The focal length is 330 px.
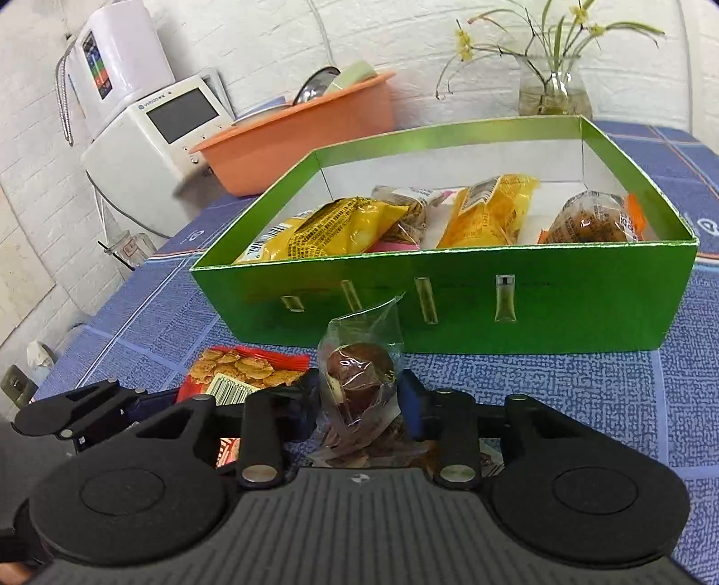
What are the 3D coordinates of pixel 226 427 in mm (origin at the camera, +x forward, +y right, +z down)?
(83, -37, 37)

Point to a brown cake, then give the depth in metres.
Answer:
[360, 384], 0.125 metres

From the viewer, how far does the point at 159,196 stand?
2.139 ft

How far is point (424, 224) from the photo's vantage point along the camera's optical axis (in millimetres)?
265

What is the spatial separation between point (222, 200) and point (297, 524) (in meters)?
0.634

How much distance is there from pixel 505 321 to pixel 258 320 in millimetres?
148

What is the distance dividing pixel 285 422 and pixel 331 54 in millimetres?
669

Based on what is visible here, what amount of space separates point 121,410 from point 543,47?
574mm

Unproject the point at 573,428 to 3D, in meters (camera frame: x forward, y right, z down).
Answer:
(0.065, 0.052, 0.033)

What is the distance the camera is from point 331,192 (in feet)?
1.216

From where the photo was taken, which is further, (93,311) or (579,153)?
(93,311)

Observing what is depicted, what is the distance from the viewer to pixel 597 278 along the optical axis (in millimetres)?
115

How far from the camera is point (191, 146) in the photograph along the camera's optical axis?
0.607m

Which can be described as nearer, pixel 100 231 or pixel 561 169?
pixel 561 169

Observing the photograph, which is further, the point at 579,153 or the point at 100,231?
the point at 100,231

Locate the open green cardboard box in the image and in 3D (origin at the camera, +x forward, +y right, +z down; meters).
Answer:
(451, 307), at (0.153, 0.042, 0.007)

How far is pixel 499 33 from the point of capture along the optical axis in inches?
15.48

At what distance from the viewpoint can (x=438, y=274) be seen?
14.2 cm

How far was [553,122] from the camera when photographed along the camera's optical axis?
24.2 centimetres
